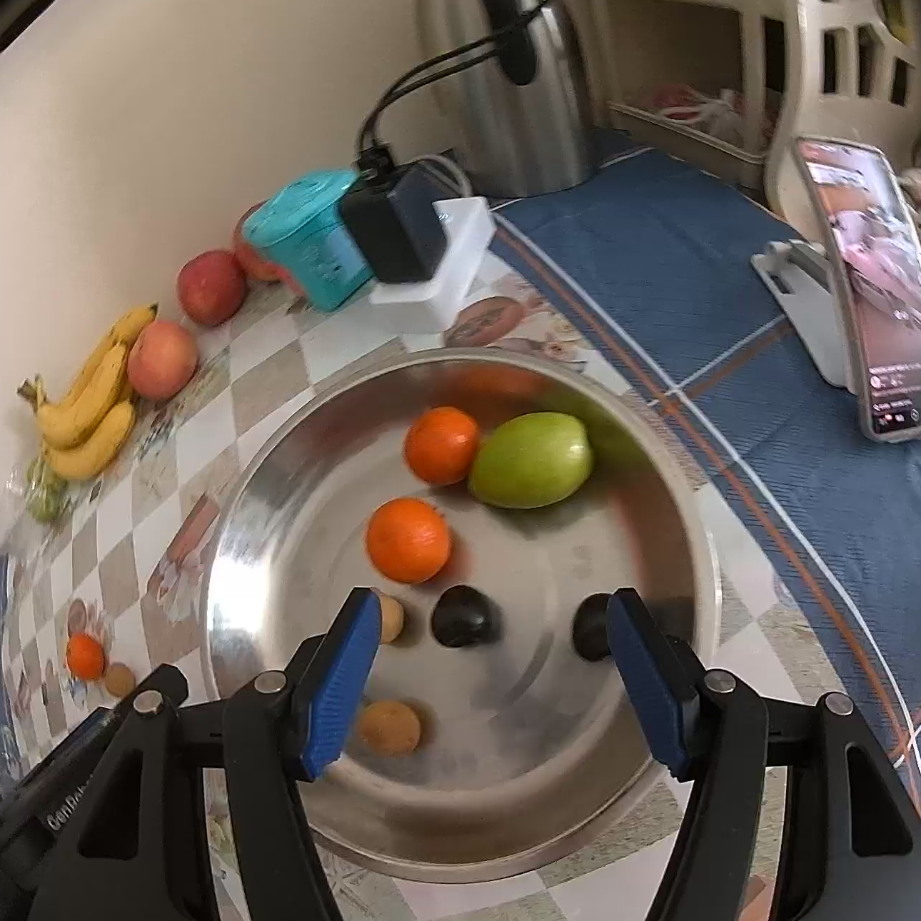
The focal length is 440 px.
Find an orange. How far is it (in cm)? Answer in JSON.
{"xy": [407, 535], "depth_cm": 17.1}
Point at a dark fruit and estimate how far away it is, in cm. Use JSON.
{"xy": [462, 619], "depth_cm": 16.3}
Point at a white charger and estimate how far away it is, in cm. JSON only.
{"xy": [427, 307], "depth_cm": 23.8}
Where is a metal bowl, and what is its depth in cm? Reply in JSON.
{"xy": [530, 758], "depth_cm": 15.3}
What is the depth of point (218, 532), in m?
0.197
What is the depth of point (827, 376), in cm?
17.9
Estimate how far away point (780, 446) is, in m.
0.176
